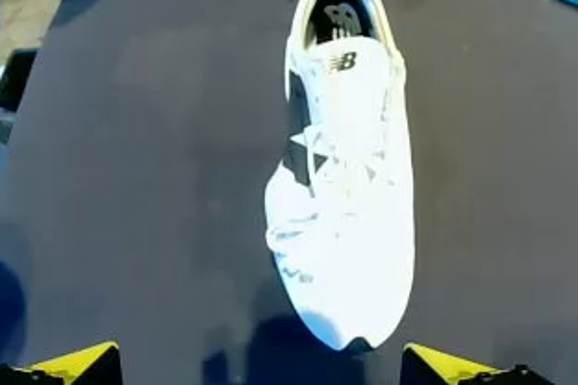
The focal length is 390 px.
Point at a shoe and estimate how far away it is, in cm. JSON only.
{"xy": [341, 184], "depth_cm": 23.8}
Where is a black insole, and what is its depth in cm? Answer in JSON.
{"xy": [338, 13], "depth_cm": 31.2}
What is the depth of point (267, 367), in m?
0.293
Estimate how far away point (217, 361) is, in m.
0.297
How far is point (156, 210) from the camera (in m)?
0.333
